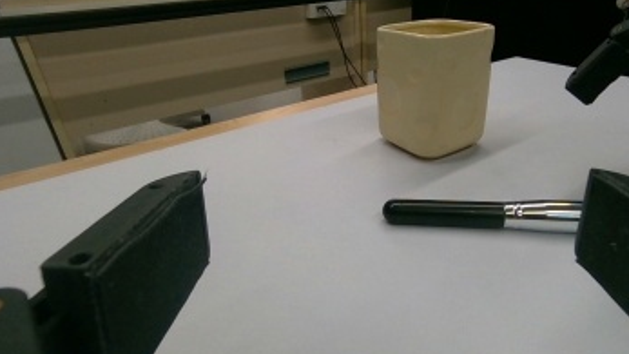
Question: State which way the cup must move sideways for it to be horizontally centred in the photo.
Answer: Left.

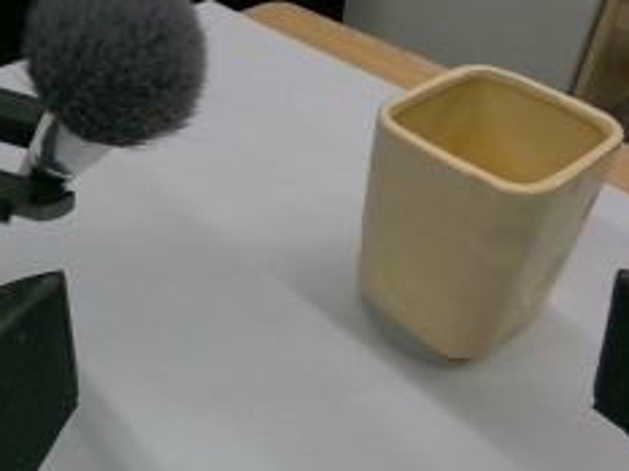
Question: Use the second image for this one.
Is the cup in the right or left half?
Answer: Right.

